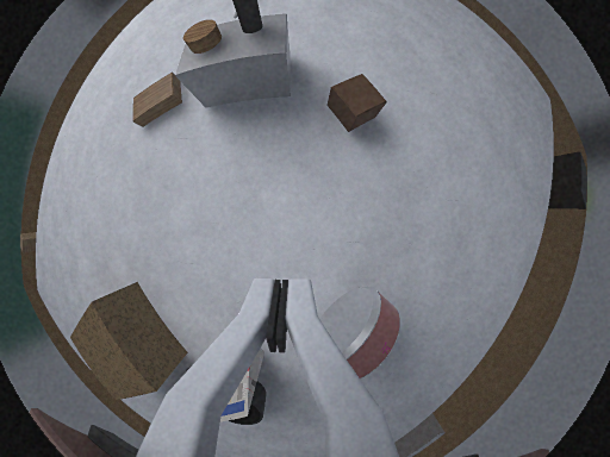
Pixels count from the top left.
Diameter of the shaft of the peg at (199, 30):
31 millimetres
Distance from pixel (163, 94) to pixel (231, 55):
113 millimetres
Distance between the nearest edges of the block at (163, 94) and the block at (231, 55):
34 millimetres
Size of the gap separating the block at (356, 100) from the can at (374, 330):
147 millimetres
